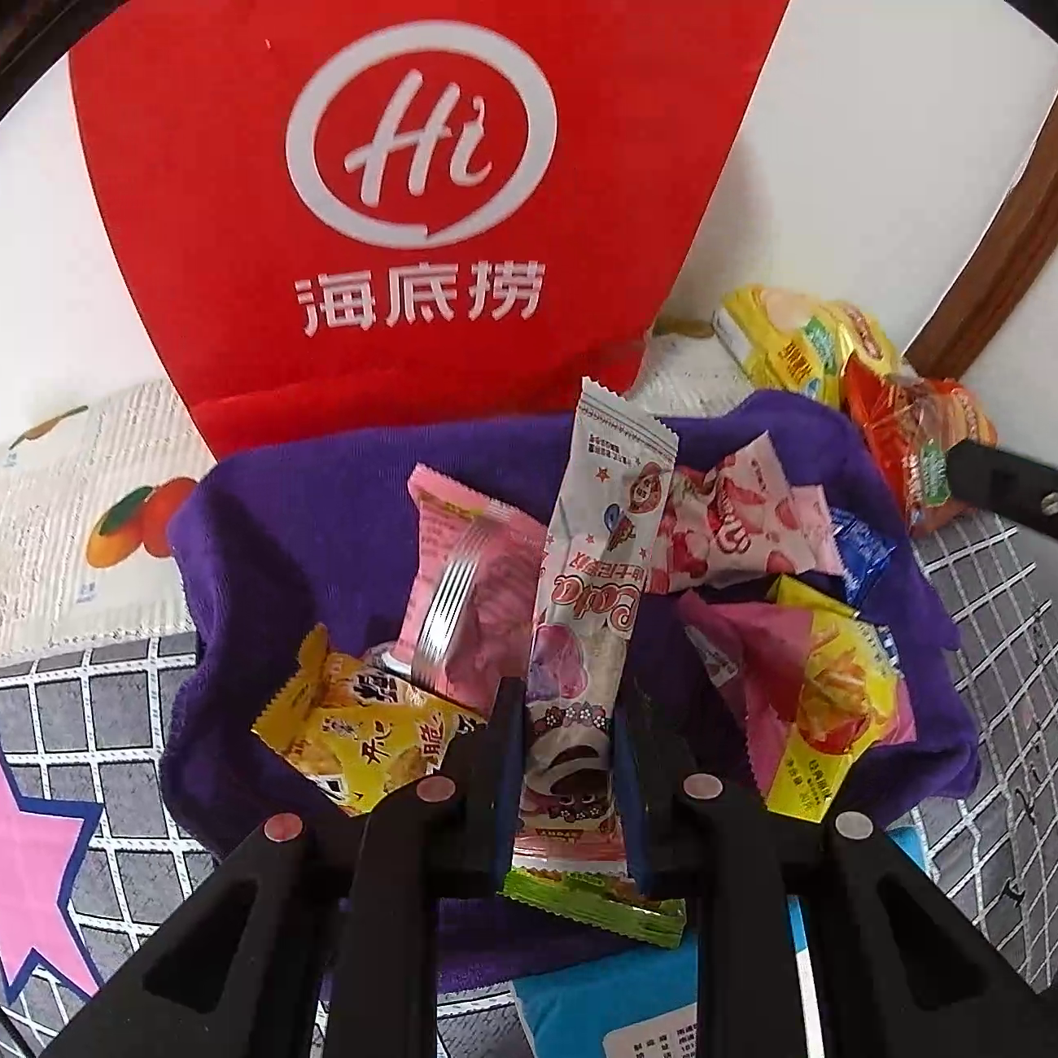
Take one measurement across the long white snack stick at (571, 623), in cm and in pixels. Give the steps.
True size ~ 2.2 cm
Opposite edges: (534, 617), (630, 633)
Size in pixels = sqrt((630 - 534)**2 + (633 - 617)**2) = 97 px
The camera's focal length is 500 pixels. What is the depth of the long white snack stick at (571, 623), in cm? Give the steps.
Distance = focal length * true size / size in pixels = 500 * 2.2 / 97 = 11.3 cm
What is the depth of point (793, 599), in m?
0.198
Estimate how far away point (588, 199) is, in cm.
14.3
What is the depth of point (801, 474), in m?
0.251
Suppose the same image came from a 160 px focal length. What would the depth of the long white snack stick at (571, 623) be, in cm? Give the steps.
Distance = focal length * true size / size in pixels = 160 * 2.2 / 97 = 3.6 cm
